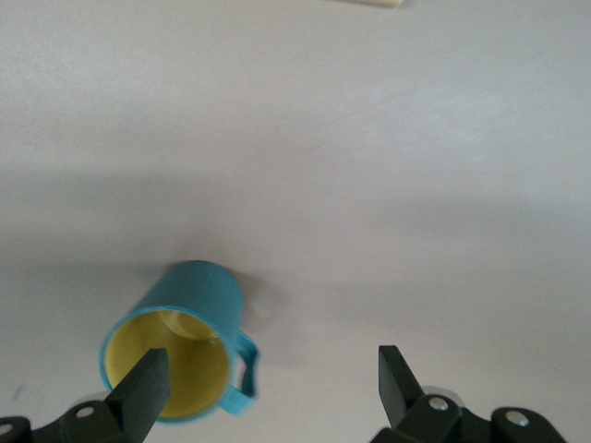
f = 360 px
Verify: TCP axis passes within 1 inch of the cup at (188, 305).
[A] No [B] Yes
=> A
